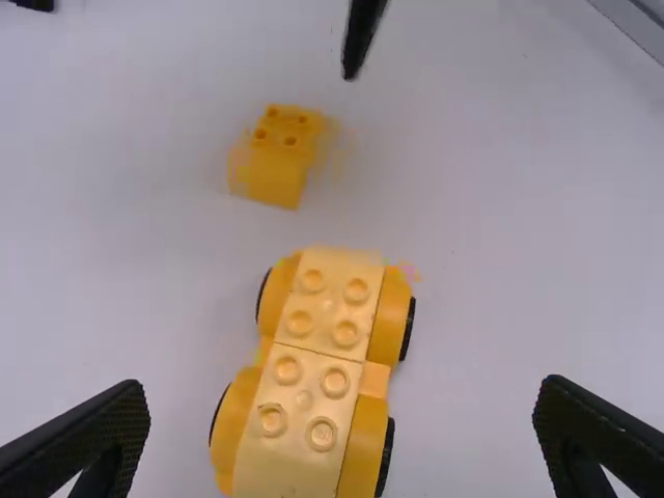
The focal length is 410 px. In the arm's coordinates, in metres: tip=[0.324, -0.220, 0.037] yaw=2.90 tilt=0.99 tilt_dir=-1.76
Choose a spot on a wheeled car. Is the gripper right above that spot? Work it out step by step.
Wheeled car: pixel (310, 357)
Spot straight below the gripper: (352, 420)
Error right in the image ~ -0.013 m
Error up in the image ~ 0.019 m
Image right, in the arm's axes = (cos(yaw), sin(yaw)) = (cos(2.90), sin(2.90)) = (-0.971, 0.239)
Image up, in the arm's axes = (-sin(yaw), cos(yaw)) = (-0.239, -0.971)
Move = error right * image right + error up * image up = -0.013 * (-0.971, 0.239) + 0.019 * (-0.239, -0.971) = (0.008, -0.022) m
Goal = tip + move = (0.324, -0.220) + (0.008, -0.022) = (0.332, -0.242) m
Length of the move = sqrt(0.008**2 + (-0.022)**2) = 0.023 m
Lined up (within 0.02 m)? 0.023 >= 0.02, so no
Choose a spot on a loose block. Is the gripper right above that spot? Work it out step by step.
Loose block: pixel (275, 157)
Spot straight below the gripper: (352, 420)
Error right in the image ~ -0.037 m
Error up in the image ~ 0.124 m
Image right, in the arm's axes = (cos(yaw), sin(yaw)) = (cos(2.90), sin(2.90)) = (-0.971, 0.239)
Image up, in the arm's axes = (-sin(yaw), cos(yaw)) = (-0.239, -0.971)
Move = error right * image right + error up * image up = -0.037 * (-0.971, 0.239) + 0.124 * (-0.239, -0.971) = (0.006, -0.129) m
Goal = tip + move = (0.324, -0.220) + (0.006, -0.129) = (0.330, -0.349) m
Length of the move = sqrt(0.006**2 + (-0.129)**2) = 0.129 m
Lined up (within 0.02 m)? 0.129 >= 0.02, so no
